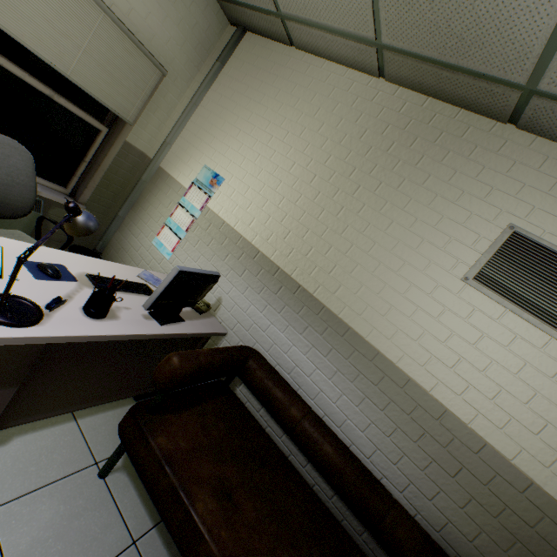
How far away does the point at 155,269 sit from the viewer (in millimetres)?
2928

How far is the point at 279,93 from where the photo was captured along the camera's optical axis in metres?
2.64

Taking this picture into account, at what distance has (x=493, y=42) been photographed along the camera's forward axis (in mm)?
1462

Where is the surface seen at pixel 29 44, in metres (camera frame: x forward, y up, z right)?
(2.13, 1.79, -1.91)

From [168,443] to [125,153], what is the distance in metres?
3.02

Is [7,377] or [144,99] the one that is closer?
[7,377]

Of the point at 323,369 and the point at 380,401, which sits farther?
the point at 323,369

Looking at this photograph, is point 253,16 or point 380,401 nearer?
point 380,401

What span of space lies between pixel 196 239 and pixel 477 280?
2.34 metres

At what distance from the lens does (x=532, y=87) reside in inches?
60.7

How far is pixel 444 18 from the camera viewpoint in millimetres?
1521

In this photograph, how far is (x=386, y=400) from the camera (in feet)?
6.11

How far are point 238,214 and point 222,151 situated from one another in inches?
28.9

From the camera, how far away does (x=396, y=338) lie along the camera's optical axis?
1.90 meters

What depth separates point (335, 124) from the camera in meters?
2.35

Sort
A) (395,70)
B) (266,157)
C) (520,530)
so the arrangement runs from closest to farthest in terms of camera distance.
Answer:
(520,530) < (395,70) < (266,157)

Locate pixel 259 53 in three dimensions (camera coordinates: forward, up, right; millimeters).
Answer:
(2820, 2278, -189)

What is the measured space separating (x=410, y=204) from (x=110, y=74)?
9.52ft

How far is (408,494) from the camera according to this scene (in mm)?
1729

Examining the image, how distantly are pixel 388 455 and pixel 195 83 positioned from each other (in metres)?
3.96

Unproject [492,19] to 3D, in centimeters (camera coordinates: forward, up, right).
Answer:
(138, 128, 106)

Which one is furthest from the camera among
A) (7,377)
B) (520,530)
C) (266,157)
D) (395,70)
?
(266,157)

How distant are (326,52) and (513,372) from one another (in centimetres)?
277
